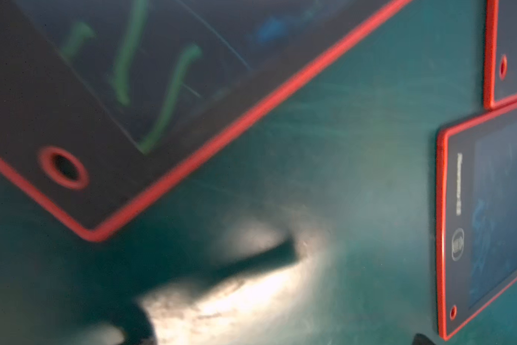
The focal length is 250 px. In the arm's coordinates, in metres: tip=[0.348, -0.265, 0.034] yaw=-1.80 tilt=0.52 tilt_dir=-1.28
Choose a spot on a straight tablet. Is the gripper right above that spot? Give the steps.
Straight tablet: pixel (516, 156)
Where the gripper would land: (264, 305)
Offset right in the image ≈ 0.192 m
Offset up in the image ≈ 0.054 m
Image right, in the arm's axes = (cos(yaw), sin(yaw)) = (cos(-1.80), sin(-1.80)) = (-0.227, -0.974)
Image up, in the arm's axes = (-sin(yaw), cos(yaw)) = (0.974, -0.227)
Move = offset right × image right + offset up × image up = 0.192 × (-0.227, -0.974) + 0.054 × (0.974, -0.227) = (0.009, -0.199) m
Target = tip + move = (0.348, -0.265) + (0.009, -0.199) = (0.357, -0.464) m
Length of the move = √(0.009² + (-0.199)²) = 0.199 m
Lined up (within 0.02 m)? 0.199 ≥ 0.02, so no
